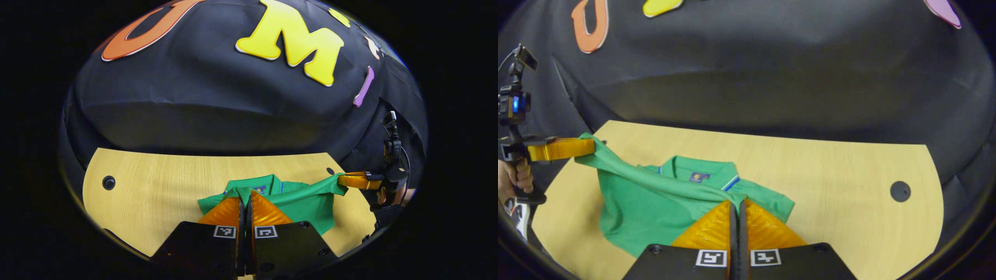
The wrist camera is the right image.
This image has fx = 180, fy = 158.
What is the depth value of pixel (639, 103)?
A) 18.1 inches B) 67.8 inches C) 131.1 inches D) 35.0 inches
A
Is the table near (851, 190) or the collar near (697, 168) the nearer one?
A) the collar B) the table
B
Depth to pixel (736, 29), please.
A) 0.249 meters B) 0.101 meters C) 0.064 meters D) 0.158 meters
A
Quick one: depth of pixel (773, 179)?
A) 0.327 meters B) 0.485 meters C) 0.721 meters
A
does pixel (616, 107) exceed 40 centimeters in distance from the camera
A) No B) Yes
B
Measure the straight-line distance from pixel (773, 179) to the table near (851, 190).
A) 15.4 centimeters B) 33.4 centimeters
A
